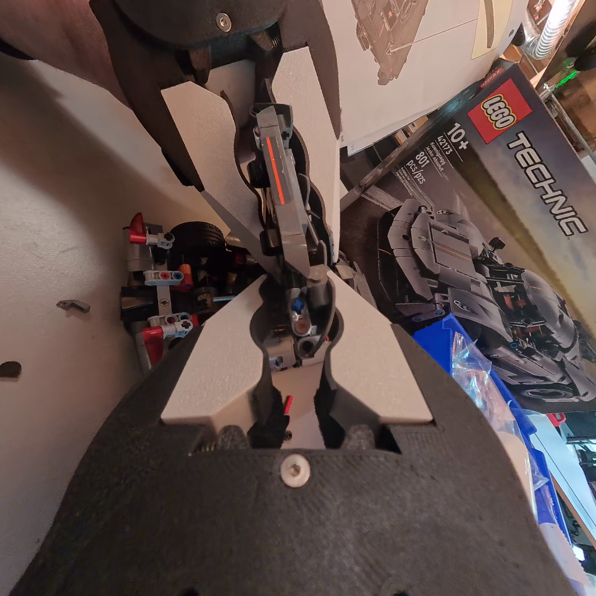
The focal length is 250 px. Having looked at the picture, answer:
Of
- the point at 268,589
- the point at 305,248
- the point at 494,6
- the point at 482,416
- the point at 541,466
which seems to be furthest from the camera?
the point at 541,466

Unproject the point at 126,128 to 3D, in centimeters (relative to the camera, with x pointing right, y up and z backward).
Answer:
(-16.4, 16.3, -23.9)

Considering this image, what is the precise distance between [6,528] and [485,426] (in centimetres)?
19.4

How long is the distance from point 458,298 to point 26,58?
479mm

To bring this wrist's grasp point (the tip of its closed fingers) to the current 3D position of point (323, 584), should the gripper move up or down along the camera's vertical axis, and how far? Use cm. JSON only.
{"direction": "down", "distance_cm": 5.7}

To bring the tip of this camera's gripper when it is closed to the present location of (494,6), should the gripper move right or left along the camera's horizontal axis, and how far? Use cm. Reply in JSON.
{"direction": "right", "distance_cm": 17.1}

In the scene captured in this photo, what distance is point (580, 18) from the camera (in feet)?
9.610

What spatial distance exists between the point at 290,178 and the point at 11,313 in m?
0.172

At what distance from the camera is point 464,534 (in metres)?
0.042

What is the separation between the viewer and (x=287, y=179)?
92 mm

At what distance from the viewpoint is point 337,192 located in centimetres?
13.8

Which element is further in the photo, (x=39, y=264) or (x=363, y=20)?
(x=363, y=20)

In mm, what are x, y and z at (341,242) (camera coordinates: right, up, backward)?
(71, 91, -409)

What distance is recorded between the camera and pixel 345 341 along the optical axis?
8.6 centimetres

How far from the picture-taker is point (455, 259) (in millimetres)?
324

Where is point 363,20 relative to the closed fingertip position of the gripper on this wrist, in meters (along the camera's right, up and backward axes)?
(0.050, 0.200, -0.041)

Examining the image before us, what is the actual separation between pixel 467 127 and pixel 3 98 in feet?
1.354

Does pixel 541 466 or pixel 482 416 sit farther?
pixel 541 466

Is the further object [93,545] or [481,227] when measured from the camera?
[481,227]

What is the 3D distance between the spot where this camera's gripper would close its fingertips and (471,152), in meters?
0.275

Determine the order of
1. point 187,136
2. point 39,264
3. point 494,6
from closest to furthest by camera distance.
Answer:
point 187,136
point 39,264
point 494,6

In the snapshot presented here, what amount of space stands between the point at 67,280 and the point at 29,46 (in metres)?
0.151

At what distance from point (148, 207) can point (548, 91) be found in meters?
6.567

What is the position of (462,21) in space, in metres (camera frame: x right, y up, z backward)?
(0.142, 0.239, -0.216)

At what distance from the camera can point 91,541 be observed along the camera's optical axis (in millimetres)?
41

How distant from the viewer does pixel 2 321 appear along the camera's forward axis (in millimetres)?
135

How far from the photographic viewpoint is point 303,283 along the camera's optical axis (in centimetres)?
9.6
